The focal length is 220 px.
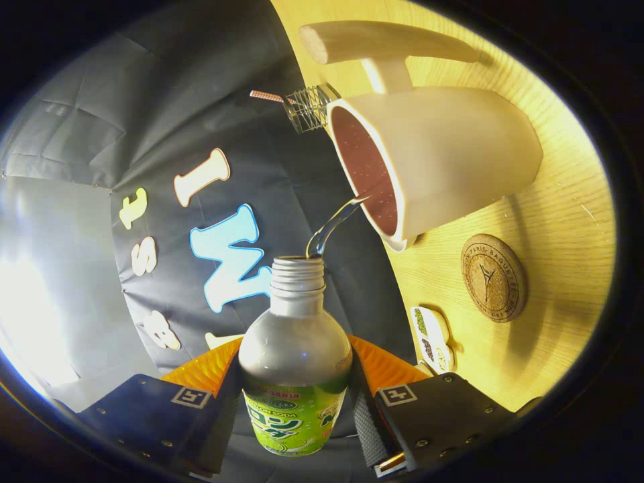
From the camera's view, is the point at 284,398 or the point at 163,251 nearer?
the point at 284,398

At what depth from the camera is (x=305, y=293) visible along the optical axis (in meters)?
0.101

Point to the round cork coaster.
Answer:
[494, 277]

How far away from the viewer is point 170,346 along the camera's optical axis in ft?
2.404

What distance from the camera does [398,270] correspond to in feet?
1.417

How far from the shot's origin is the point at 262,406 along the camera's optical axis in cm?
8.6

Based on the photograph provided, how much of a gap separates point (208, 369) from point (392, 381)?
89mm

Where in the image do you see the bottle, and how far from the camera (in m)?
[295,362], 0.086 m

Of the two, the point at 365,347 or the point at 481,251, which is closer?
the point at 365,347

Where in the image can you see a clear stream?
[335,225]

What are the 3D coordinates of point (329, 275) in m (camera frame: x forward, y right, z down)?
(0.619, 0.023, 0.110)

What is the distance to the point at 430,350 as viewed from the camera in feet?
1.021

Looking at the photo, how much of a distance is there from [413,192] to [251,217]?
0.652 m

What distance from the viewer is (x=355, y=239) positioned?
0.614 meters

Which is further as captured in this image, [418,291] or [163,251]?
[163,251]

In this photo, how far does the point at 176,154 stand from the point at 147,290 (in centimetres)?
74.2

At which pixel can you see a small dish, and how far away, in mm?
[432,330], 286 mm

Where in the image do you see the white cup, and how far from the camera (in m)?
(450, 161), 0.063 m

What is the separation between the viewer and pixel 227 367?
0.282 feet

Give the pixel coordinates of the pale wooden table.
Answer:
[558,254]

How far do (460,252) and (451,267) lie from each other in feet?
0.111

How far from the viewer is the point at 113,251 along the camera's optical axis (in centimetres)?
86.6

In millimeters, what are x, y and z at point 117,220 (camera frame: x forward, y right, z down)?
(848, -1162, -161)
